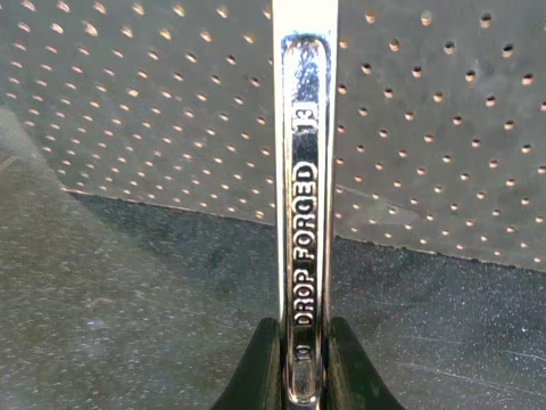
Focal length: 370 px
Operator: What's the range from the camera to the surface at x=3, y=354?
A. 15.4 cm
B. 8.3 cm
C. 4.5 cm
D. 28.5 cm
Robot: D
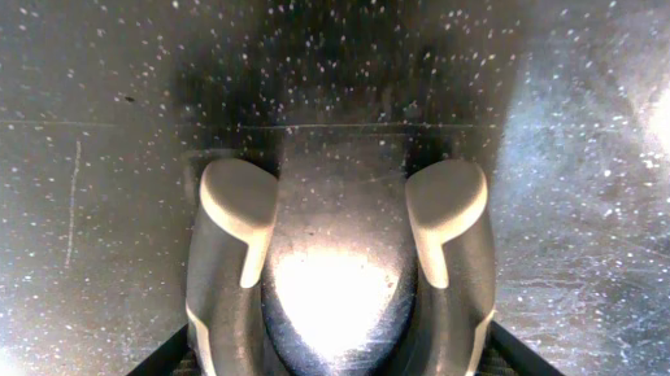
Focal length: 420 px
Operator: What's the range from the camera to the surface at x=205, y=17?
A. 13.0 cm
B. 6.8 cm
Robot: B
